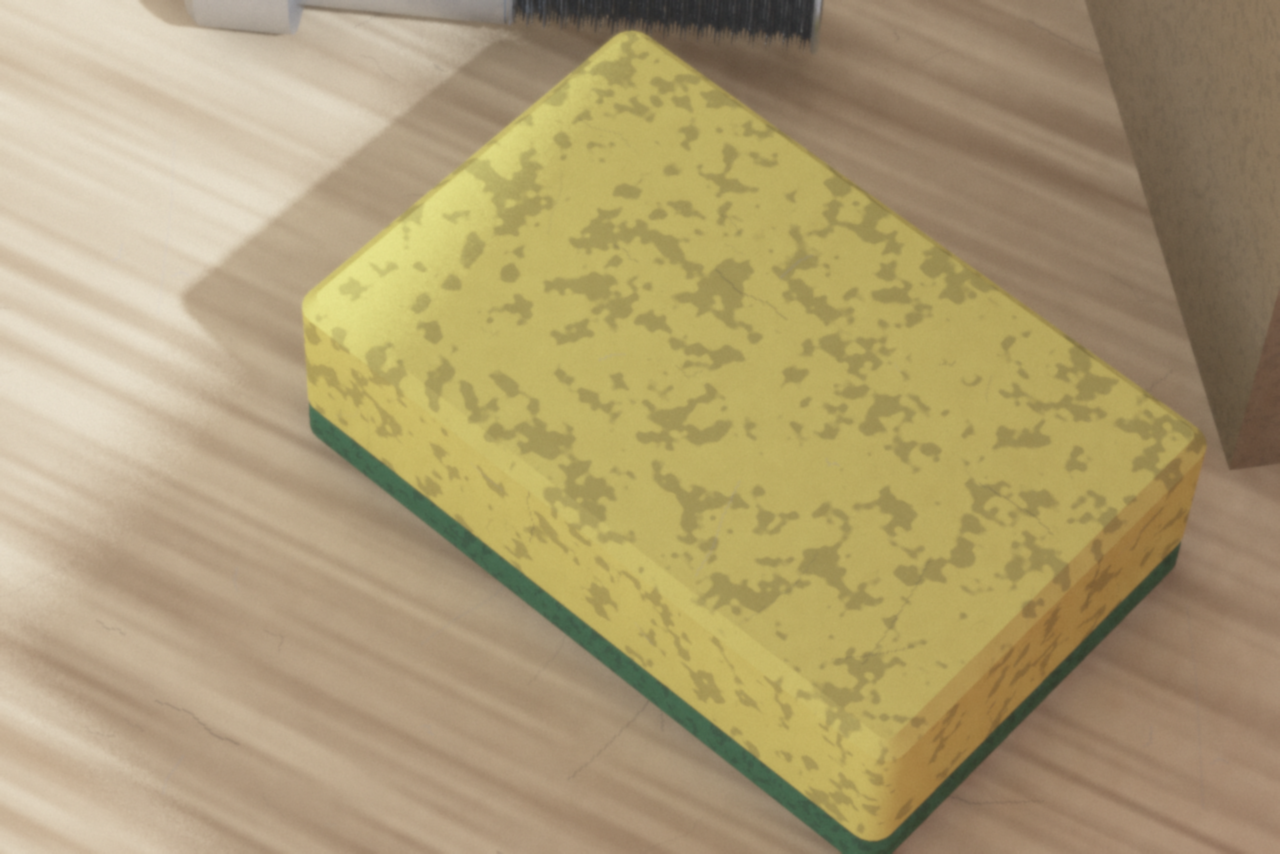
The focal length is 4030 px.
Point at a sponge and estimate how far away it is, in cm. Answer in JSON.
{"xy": [750, 439], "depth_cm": 53.0}
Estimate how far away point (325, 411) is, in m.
0.556
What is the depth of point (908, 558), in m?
0.520
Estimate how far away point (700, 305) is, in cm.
54.2
